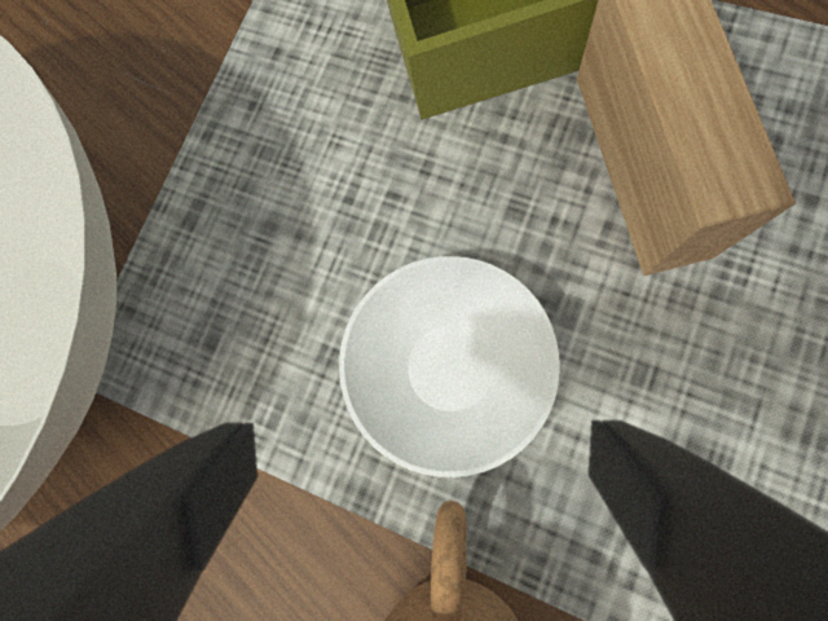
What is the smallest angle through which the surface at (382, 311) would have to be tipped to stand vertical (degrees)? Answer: 40°.
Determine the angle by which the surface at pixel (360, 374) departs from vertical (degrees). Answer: 40°.
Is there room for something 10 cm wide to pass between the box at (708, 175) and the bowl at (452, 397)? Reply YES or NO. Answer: NO.
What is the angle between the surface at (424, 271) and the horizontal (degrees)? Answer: 55°.
